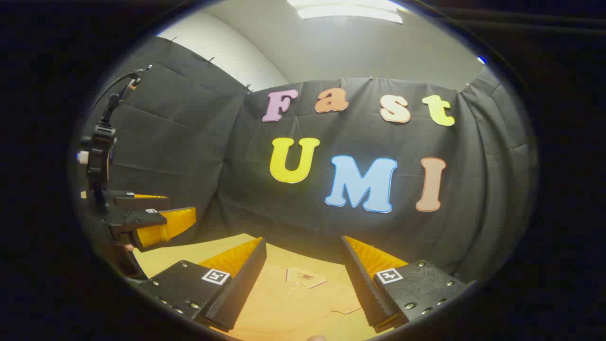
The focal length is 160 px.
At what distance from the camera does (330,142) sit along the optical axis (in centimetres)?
83.8

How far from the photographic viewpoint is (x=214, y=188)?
926 mm

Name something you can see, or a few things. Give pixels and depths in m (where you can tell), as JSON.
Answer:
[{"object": "shirt", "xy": [293, 303]}, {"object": "collar", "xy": [305, 277], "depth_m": 0.486}]

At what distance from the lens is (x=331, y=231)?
28.04 inches

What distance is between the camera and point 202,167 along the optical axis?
0.875 m

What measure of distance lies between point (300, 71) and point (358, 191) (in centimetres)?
252.5

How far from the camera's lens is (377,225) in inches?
24.99

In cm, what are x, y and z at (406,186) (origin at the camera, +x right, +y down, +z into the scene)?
(50.4, 6.6, 61.0)

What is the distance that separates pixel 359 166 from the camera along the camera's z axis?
2.425ft

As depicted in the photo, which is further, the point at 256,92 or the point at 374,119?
the point at 256,92

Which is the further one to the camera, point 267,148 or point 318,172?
point 267,148

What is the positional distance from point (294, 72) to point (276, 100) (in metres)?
1.680

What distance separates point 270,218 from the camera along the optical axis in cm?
85.3

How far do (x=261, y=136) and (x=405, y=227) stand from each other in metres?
1.110

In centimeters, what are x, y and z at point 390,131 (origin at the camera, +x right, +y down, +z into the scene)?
(48.3, -27.1, 70.9)

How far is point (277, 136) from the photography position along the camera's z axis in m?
0.993

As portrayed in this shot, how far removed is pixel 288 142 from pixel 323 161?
0.276 m

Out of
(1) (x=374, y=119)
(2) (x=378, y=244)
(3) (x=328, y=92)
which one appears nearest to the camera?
(2) (x=378, y=244)
